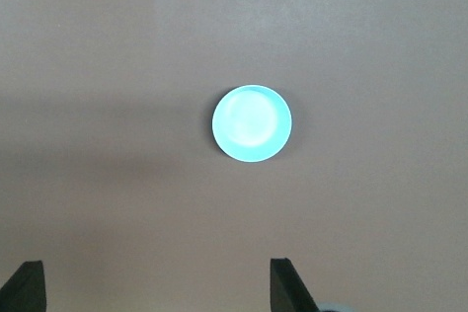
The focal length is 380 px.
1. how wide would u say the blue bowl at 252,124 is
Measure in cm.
Approx. 12.2 centimetres
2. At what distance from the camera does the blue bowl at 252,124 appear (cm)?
Approx. 62.0 centimetres
